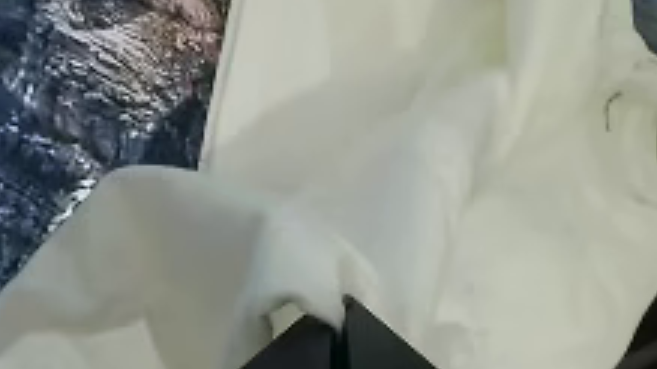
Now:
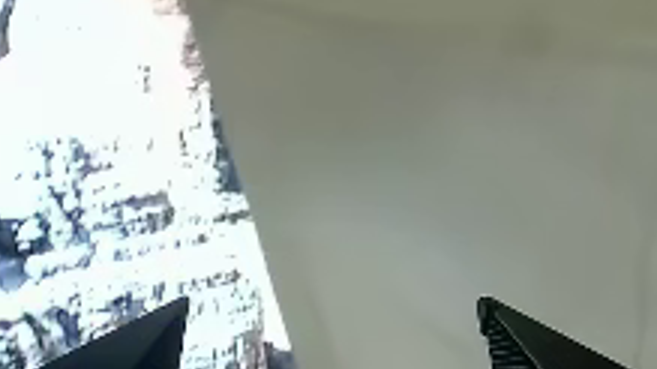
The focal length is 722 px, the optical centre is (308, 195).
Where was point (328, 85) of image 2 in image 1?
out of view
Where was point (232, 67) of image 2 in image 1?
out of view
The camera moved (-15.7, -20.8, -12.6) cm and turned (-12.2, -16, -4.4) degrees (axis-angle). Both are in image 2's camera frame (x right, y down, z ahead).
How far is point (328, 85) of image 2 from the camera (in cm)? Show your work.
In image 1: out of view, so can't triangulate
Depth by eye ≈ 34.6 cm
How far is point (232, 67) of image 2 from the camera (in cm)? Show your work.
In image 1: out of view, so can't triangulate
Depth by eye ≈ 32.8 cm
